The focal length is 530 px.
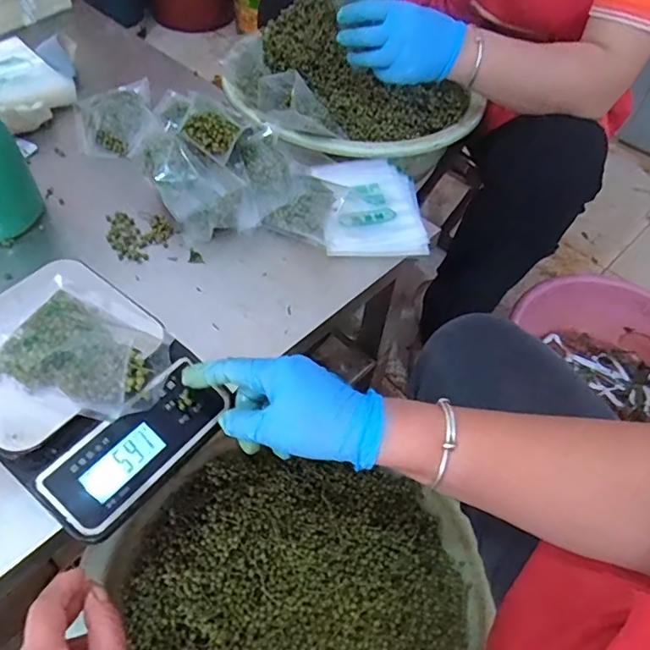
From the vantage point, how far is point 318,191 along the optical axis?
58.0cm

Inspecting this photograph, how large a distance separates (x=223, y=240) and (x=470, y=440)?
344 mm

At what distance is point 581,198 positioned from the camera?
0.734 m

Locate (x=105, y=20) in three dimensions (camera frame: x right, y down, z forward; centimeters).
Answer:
(-34.6, -47.9, 83.7)

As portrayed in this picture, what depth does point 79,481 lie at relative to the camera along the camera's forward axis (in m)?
0.386

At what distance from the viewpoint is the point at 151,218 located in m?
0.591

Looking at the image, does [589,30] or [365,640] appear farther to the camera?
[589,30]

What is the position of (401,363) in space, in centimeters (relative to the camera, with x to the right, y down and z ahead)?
(14.7, 7.4, 101.9)

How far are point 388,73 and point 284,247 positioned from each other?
25.6cm

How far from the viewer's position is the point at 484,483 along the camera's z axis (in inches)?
13.93

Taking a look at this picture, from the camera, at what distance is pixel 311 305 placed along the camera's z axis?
53.3 cm

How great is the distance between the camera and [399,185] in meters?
0.635

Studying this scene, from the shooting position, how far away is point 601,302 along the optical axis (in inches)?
41.31

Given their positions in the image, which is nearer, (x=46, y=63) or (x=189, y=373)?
(x=189, y=373)

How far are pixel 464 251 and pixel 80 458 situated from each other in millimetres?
696

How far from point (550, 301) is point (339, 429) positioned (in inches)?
33.33

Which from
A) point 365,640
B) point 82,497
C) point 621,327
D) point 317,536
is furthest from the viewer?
point 621,327

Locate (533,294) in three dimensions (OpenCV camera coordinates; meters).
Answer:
(0.423, -0.061, 1.077)

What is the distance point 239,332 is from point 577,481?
30.9cm

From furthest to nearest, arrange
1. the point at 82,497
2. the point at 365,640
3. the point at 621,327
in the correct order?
the point at 621,327 > the point at 365,640 > the point at 82,497

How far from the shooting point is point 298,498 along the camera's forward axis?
0.553 m

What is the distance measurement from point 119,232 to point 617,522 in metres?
0.524

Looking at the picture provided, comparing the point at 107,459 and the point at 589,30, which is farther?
the point at 589,30
